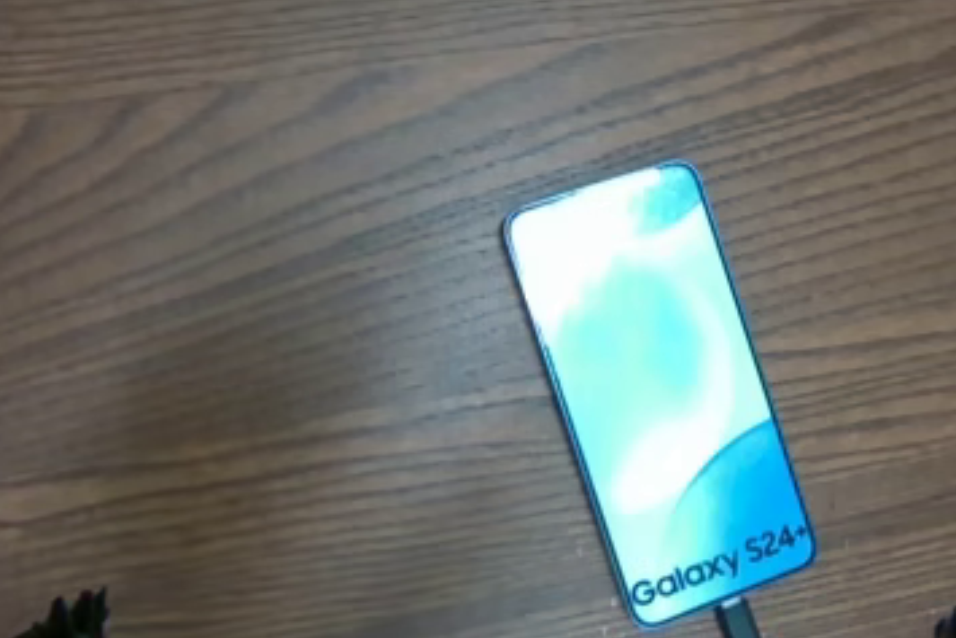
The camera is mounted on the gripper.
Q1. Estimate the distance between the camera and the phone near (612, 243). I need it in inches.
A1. 12.4 inches.

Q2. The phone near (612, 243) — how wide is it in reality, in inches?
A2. 2.9 inches.

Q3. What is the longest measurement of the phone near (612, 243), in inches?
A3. 6.2 inches.

